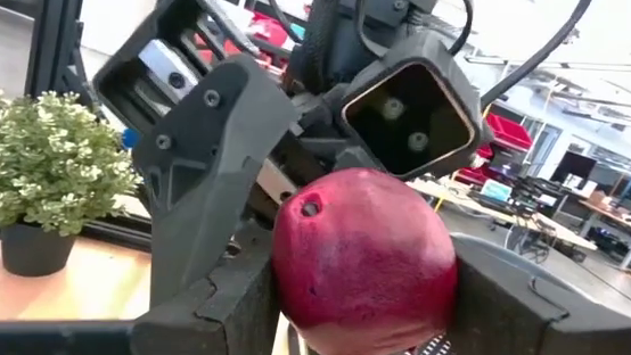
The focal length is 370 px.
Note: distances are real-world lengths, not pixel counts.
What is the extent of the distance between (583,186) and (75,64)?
6.080m

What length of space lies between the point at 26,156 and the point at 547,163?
6.040 m

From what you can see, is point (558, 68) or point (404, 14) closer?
point (404, 14)

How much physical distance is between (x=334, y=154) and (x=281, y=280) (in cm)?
8.4

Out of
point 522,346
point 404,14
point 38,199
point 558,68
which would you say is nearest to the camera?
point 522,346

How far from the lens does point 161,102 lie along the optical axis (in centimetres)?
14.8

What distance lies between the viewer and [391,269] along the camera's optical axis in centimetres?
7.8

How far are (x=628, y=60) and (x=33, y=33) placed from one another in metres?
5.818

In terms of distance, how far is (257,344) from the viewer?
0.077 metres

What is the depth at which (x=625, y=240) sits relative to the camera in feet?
17.050

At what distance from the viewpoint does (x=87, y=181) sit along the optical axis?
391mm

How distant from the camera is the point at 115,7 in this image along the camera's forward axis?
4686mm

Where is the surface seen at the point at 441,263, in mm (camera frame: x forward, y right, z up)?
(81, 28, -19)

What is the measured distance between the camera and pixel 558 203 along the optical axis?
197.11 inches

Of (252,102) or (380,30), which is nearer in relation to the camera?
(252,102)

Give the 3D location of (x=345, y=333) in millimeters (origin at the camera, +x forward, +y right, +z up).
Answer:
(80, 7, -34)

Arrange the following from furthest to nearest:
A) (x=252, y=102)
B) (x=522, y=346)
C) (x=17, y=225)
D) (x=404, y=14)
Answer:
(x=17, y=225), (x=404, y=14), (x=252, y=102), (x=522, y=346)

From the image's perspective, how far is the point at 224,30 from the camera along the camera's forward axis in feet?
0.434

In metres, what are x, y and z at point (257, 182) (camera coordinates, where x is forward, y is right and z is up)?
(0.151, -0.023, -0.002)

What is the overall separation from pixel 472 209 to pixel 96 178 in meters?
2.369

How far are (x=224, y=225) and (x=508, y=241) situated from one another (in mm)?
3140

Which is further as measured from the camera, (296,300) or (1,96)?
(1,96)

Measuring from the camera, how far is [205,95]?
12.2 cm
